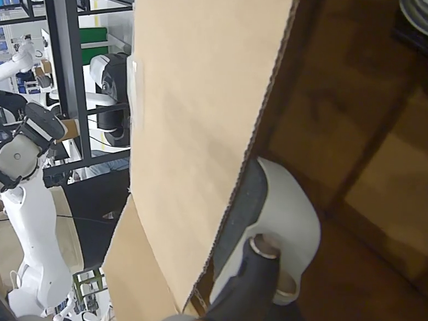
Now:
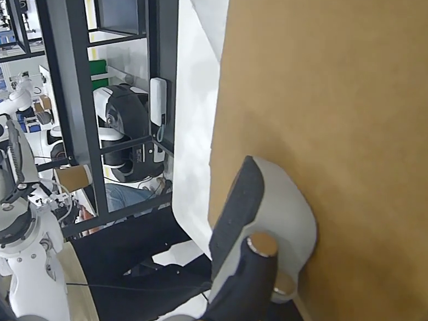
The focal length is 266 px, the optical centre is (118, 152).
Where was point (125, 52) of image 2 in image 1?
[125, 21]
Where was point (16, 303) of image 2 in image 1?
[18, 200]
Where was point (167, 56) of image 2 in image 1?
hidden
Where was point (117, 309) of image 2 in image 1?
[95, 239]
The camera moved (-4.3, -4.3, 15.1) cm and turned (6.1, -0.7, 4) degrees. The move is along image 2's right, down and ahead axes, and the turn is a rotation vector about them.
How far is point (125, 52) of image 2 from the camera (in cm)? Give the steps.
Same point in image 1: (125, 21)
Lens distortion: small
Corrected for the turn = (125, 21) rotated by (-6.1, 0.7, -4) degrees = (120, 54)
Parallax in x = 120 - 125 = -5 px, too small to triangulate
Depth ≈ 184.7 cm
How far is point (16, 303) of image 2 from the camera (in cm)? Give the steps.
Same point in image 1: (18, 200)
Lens distortion: small
Corrected for the turn = (18, 200) rotated by (-6.1, 0.7, -4) degrees = (24, 237)
Parallax in y = 237 - 303 = -66 px
Pixels from centre = 237 - 152 = 85 px
Depth = (focal length * move down - pixels from centre * move ahead) / parallax = (266 * (-4.3) - 85 * 15.1) / (-66) = (-1143.8 - 1283.5) / (-66) = -2427.3 / (-66) = 36.8 cm
